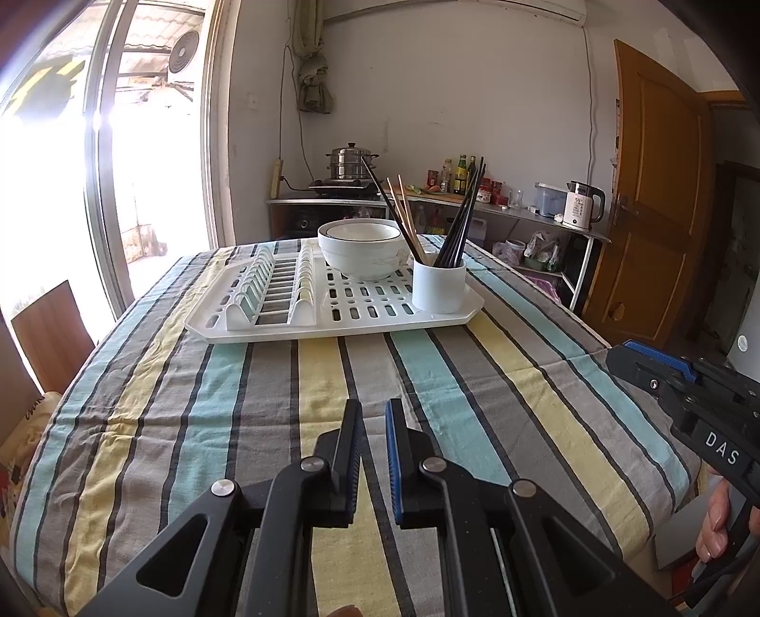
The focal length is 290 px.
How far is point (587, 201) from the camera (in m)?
1.014
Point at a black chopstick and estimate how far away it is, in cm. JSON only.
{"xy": [410, 243], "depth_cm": 35.8}
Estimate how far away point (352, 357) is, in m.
0.301
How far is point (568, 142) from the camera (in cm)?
119.3
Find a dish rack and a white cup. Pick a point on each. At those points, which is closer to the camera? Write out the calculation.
Dish rack: pixel (283, 296), depth ≈ 40.1 cm
White cup: pixel (436, 288), depth ≈ 34.6 cm
Depths: 34.6 < 40.1
Closer to the camera: white cup
